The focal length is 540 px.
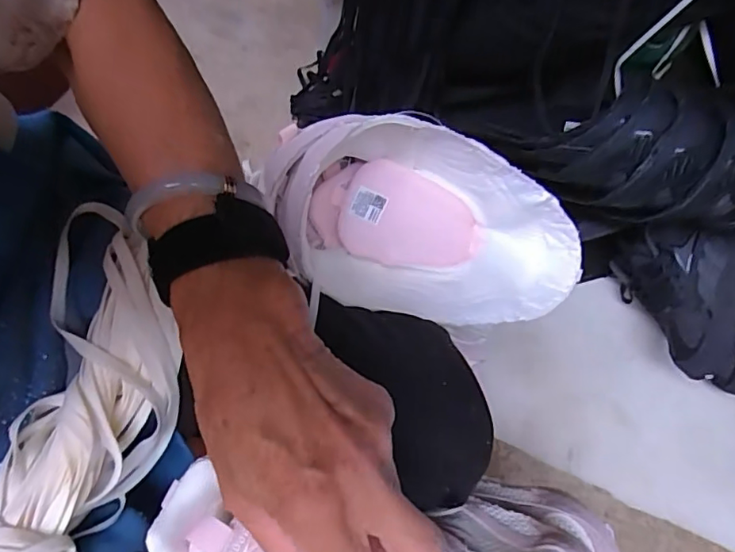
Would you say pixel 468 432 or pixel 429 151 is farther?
pixel 429 151

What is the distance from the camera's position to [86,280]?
1.075 ft

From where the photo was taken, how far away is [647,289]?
709 millimetres

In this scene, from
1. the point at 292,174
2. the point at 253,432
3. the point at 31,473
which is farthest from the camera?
the point at 292,174

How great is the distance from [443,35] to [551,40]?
0.437 feet

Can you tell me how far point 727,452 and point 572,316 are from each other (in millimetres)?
249

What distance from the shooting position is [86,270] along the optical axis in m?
0.33

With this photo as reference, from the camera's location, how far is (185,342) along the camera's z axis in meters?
0.22

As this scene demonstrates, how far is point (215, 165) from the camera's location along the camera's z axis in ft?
0.78

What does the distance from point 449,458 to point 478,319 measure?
4.32 inches

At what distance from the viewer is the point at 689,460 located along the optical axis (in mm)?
713

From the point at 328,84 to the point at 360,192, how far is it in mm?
465

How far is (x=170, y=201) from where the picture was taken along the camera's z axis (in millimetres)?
228

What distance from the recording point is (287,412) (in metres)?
0.21

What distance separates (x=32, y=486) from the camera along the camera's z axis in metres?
0.28

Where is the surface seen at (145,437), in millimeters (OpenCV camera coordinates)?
(-134, 97, 318)

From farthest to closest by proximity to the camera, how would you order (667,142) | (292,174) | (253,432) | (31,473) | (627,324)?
(627,324) > (667,142) > (292,174) > (31,473) > (253,432)

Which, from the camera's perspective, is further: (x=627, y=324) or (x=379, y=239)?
(x=627, y=324)

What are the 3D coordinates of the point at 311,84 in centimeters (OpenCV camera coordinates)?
(-9.1, -30.6, 84.8)

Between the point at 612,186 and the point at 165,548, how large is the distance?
57.3 cm

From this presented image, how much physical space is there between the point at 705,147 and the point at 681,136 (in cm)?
2.8

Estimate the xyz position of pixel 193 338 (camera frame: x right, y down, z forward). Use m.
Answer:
(-0.072, 0.026, 0.218)

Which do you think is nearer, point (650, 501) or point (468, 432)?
point (468, 432)
